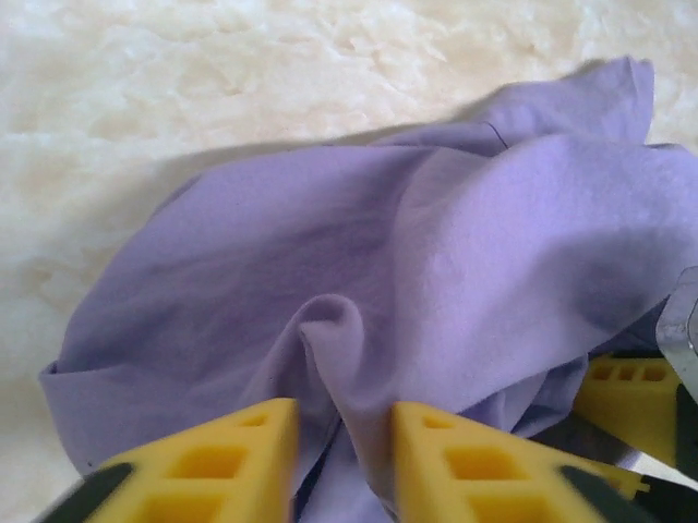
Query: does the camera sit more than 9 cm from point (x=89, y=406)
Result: yep
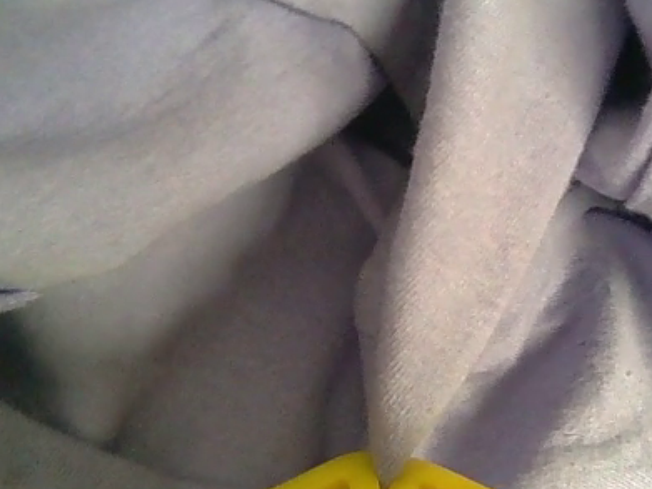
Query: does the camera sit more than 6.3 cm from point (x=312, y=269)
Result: yep
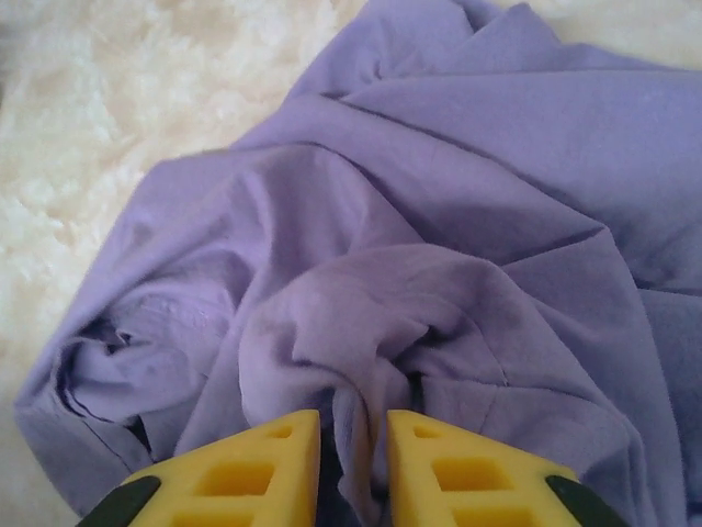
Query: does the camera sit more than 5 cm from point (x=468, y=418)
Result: yep
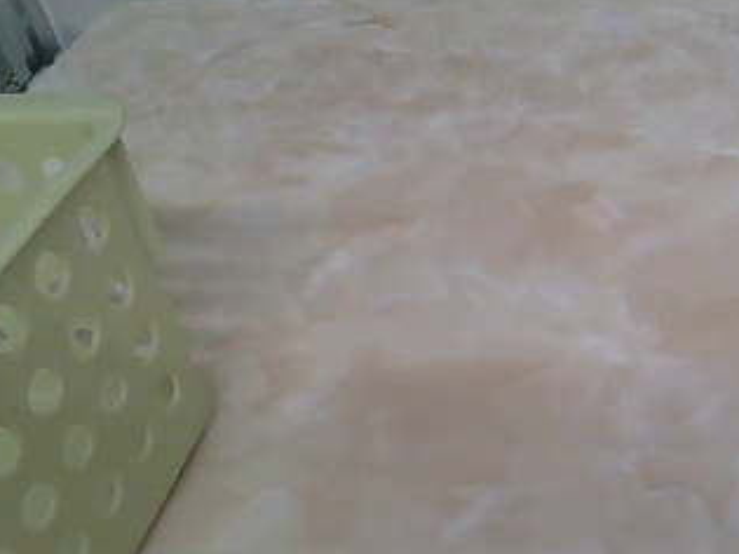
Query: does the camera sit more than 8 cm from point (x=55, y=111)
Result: yep
